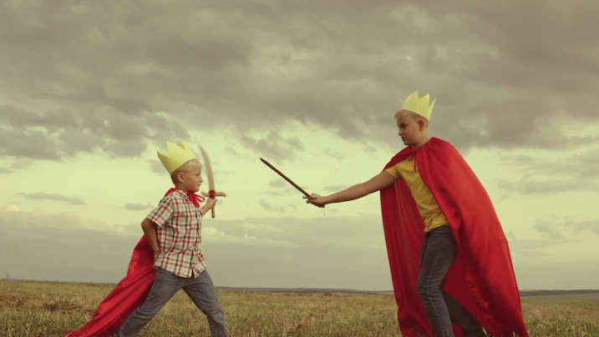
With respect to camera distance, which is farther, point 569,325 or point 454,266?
point 569,325

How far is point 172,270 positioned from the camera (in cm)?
505

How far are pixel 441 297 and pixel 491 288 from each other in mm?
482

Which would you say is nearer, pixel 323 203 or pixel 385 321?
pixel 323 203

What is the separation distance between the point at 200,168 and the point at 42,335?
266cm

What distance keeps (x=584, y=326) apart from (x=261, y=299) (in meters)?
10.4

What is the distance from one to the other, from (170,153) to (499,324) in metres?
3.40

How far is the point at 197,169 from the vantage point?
5387 mm

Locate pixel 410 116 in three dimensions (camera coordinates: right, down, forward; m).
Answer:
(1.03, -0.48, 5.38)

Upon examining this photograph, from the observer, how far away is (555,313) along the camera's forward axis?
1276 centimetres

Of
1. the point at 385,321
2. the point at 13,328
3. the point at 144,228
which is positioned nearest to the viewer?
the point at 144,228

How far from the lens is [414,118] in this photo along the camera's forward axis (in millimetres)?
5387

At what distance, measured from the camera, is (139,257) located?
17.8 feet

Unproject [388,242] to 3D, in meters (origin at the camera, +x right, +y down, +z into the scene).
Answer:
(0.91, 0.76, 5.99)

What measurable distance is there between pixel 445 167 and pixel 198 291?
2485 millimetres

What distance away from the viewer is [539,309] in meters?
14.6

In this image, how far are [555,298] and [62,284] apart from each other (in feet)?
112

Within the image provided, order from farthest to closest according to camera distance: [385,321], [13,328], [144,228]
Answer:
[385,321], [13,328], [144,228]

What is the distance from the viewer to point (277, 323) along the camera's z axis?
7908 millimetres

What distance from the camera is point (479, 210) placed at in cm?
519

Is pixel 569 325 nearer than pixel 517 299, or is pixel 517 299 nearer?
pixel 517 299

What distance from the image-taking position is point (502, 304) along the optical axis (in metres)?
5.21

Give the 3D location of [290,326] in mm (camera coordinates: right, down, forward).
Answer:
(-118, 2028, 7423)
